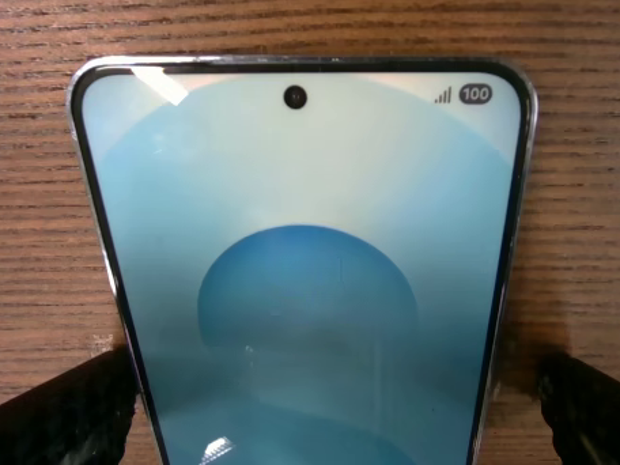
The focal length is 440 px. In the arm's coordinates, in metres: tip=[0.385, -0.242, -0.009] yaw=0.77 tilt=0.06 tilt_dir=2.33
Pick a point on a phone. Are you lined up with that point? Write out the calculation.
Phone: pixel (321, 275)
Spot straight below the gripper: (343, 377)
Error right in the picture: about -0.004 m
Error up in the picture: about 0.029 m
Picture right, in the arm's axes = (cos(yaw), sin(yaw)) = (cos(0.77), sin(0.77)) = (0.718, 0.696)
Picture up, in the arm's axes = (-sin(yaw), cos(yaw)) = (-0.696, 0.718)
Move = error right * picture right + error up * picture up = -0.004 * (0.718, 0.696) + 0.029 * (-0.696, 0.718) = (-0.023, 0.018) m
Goal = tip + move = (0.385, -0.242) + (-0.023, 0.018) = (0.362, -0.224) m
Distance to move = sqrt((-0.023)^2 + 0.018^2) = 0.029 m
Lined up (within 0.02 m)? 0.029 >= 0.02, so no
